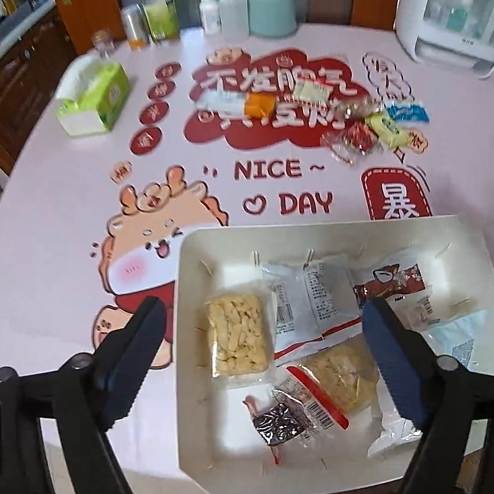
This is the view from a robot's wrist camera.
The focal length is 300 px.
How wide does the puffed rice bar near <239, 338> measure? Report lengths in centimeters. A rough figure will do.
I'd estimate 6 cm.
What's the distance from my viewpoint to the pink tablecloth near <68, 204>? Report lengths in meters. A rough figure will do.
It's about 0.40 m away.
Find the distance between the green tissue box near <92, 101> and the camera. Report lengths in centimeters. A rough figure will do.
Somewhere near 42 cm.
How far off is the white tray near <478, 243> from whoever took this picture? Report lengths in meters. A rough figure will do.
0.26 m, roughly.
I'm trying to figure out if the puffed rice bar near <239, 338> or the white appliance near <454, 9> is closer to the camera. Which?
The puffed rice bar is nearer the lens.
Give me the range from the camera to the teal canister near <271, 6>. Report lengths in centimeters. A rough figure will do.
About 52 cm from the camera.
